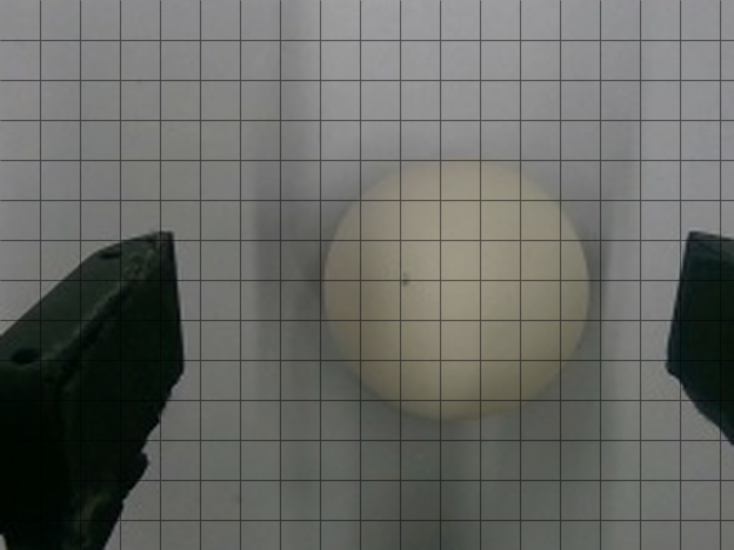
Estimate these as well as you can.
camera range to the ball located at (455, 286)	0.085 metres
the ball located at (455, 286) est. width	0.039 metres
